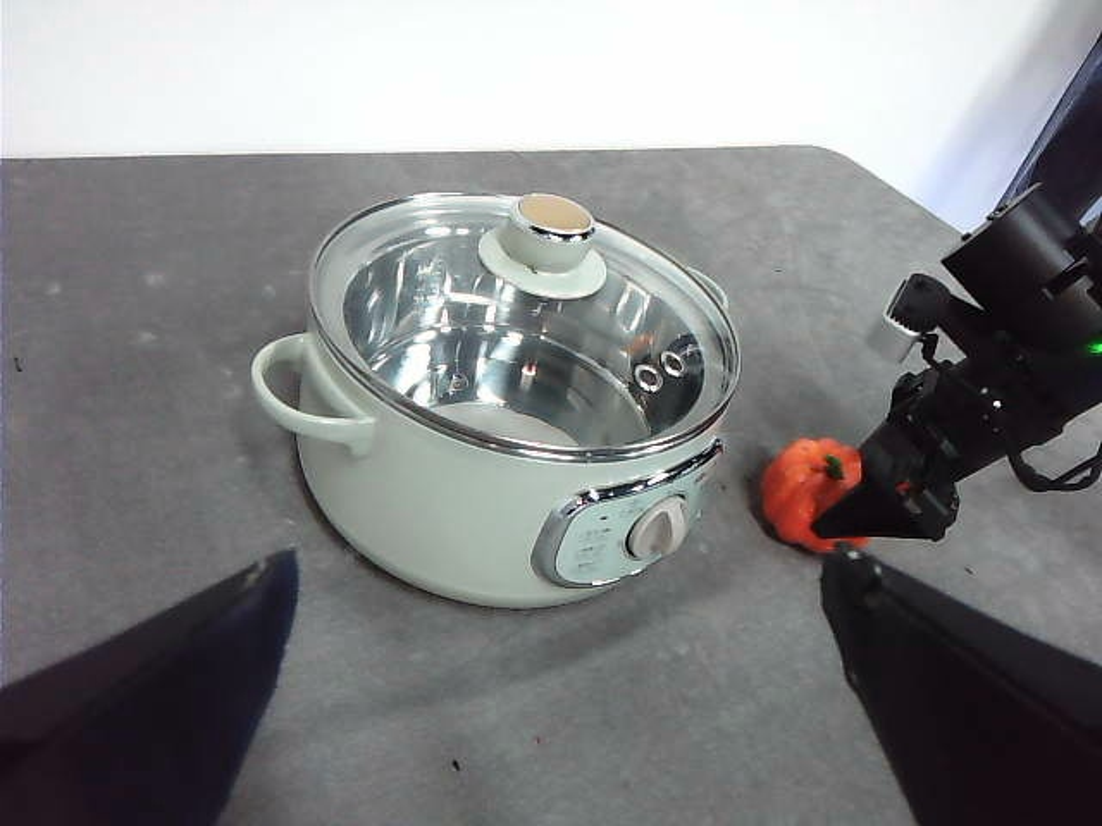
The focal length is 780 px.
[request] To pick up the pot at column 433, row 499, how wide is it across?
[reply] 9.2 inches
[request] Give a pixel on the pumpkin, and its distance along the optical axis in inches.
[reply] column 796, row 491, 20.2 inches
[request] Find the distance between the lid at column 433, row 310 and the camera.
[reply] 19.7 inches
